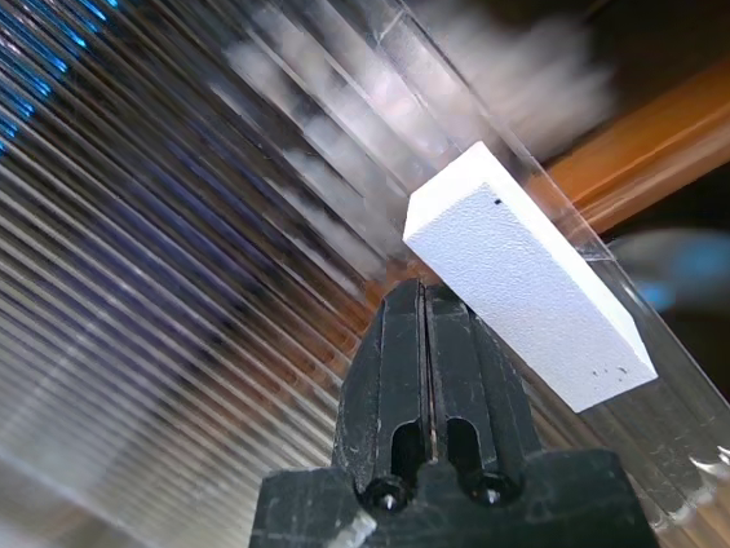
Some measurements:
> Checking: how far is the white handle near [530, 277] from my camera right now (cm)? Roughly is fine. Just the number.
10
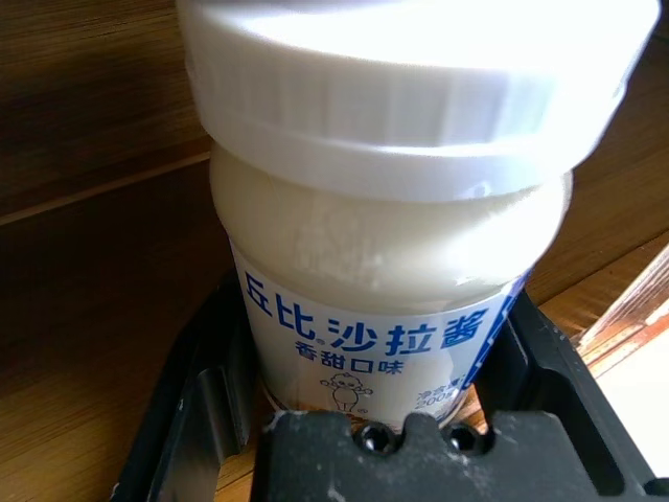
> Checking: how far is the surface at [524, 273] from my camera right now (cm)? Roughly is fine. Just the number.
6
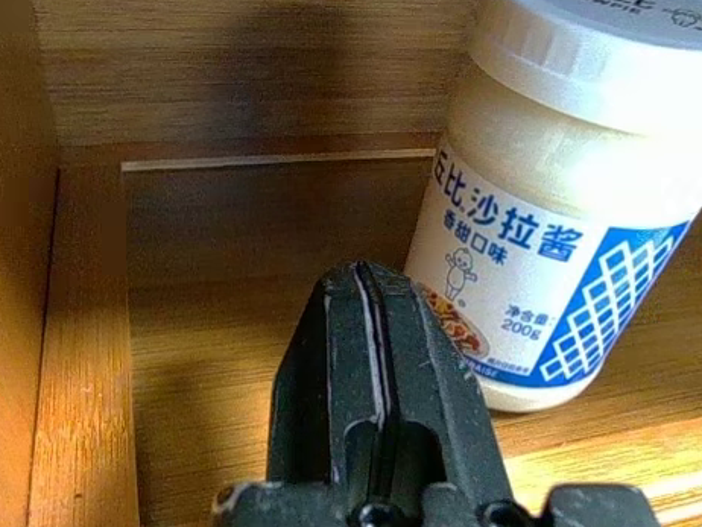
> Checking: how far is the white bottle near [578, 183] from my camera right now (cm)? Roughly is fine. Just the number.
12
